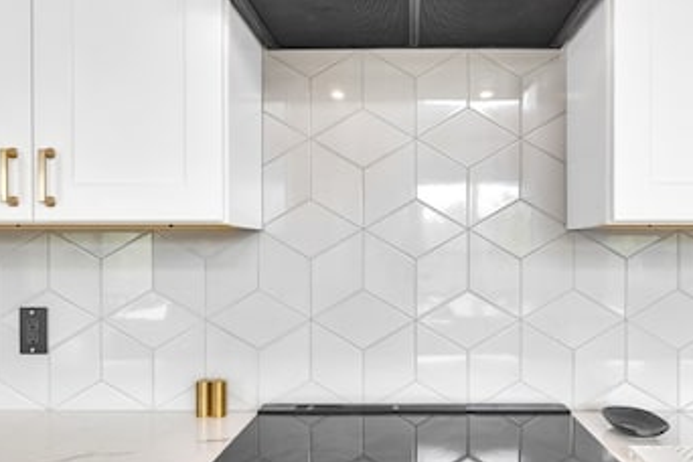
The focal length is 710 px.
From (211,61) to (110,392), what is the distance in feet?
2.70

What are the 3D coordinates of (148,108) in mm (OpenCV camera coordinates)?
(-360, -224, 1363)

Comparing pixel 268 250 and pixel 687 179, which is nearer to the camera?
pixel 687 179

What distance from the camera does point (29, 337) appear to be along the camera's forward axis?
171cm

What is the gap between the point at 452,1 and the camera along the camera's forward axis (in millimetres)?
1382

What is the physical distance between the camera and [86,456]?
4.35 ft

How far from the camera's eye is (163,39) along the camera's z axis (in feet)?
4.48

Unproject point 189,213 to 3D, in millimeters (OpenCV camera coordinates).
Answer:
(-288, -30, 1355)

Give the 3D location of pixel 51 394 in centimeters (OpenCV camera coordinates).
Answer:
(-68, 38, 171)

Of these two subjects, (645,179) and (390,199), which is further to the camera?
(390,199)

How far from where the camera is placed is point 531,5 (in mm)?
1391

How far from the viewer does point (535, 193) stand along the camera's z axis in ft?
5.39

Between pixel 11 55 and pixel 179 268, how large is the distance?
56cm

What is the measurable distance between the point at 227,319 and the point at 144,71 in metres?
0.60

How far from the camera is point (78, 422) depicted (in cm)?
159

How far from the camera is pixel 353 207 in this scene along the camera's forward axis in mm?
1677

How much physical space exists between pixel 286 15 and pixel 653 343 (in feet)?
3.58

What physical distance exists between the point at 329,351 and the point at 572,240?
62cm

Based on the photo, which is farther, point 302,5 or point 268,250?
point 268,250

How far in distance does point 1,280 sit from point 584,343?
1.37 m

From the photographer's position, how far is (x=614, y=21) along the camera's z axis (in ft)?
4.28
